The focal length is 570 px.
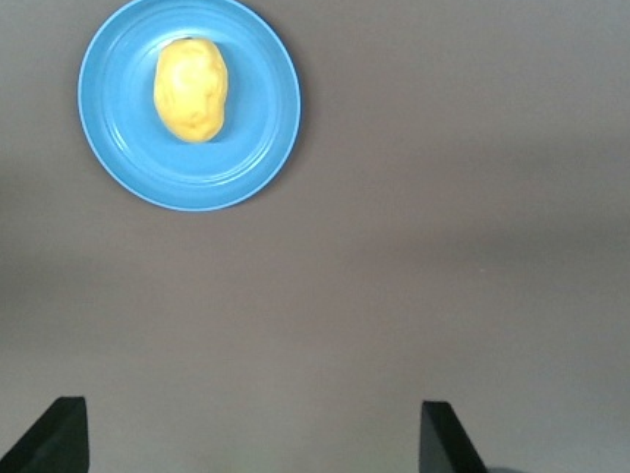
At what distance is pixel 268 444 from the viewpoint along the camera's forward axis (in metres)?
0.65

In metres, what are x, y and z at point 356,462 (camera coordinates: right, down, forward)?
(0.047, 0.255, 0.657)

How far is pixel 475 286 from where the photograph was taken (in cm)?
58.8

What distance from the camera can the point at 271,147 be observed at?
1.717ft

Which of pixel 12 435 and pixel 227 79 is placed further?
pixel 12 435

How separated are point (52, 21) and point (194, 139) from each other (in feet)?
0.56

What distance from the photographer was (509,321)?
1.976 ft

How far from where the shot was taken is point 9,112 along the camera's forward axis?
0.52m

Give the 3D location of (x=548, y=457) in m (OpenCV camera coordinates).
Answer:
(0.265, 0.250, 0.662)

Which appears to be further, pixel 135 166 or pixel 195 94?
pixel 135 166

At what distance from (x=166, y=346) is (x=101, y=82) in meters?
0.28

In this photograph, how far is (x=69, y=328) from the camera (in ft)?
1.95

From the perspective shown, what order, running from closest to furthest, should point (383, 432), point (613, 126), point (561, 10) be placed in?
point (561, 10)
point (613, 126)
point (383, 432)

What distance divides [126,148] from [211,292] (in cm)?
16.7

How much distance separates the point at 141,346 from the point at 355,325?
227mm

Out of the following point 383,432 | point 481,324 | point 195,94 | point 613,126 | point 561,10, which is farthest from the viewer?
point 383,432

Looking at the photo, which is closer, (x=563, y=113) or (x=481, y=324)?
(x=563, y=113)

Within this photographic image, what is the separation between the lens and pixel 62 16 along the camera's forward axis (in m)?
0.49

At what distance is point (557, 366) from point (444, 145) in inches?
10.90

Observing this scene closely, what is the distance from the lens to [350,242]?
569mm

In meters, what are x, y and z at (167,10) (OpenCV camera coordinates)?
(-0.130, -0.199, 0.485)

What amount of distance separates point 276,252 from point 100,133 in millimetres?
203

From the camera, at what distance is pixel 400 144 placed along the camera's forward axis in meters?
0.54
